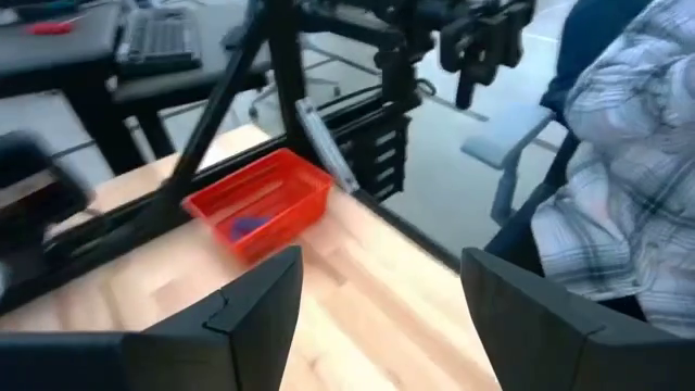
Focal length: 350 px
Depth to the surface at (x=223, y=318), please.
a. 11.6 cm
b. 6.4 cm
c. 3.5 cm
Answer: b
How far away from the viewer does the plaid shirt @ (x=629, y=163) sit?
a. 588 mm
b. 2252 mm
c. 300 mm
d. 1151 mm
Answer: a
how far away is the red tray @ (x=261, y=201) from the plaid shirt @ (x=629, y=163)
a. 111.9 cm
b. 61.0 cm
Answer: b
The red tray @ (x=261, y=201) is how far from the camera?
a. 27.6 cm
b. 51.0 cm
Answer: b
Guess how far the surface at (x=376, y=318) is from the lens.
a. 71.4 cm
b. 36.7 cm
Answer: b
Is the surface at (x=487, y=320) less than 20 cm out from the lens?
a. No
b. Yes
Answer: b
